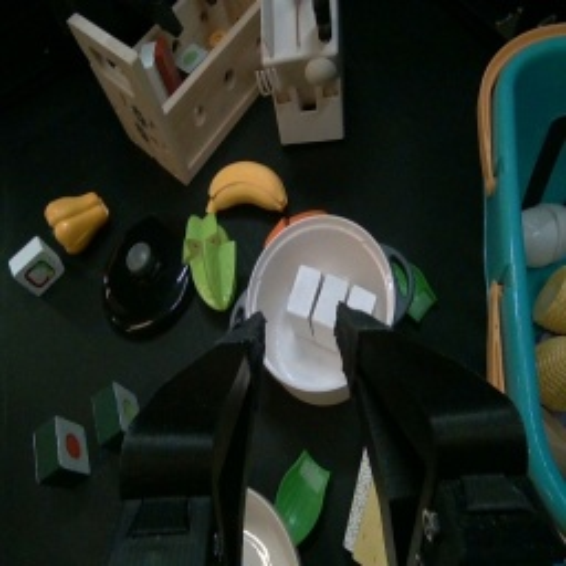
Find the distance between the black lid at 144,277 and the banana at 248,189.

I'd say 14.5 cm.

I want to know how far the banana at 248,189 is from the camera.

42.1 cm from the camera.

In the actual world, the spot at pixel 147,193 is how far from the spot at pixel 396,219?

Looks like 33.8 cm.

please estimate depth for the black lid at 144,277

About 40.2 cm.

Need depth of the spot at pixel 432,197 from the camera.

Maybe 40.4 cm.

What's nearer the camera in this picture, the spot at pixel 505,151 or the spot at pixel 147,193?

I'd say the spot at pixel 505,151.

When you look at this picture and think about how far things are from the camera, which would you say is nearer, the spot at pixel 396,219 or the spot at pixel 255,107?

It looks like the spot at pixel 396,219 is nearer.

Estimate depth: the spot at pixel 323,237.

Its depth is about 35.5 cm.

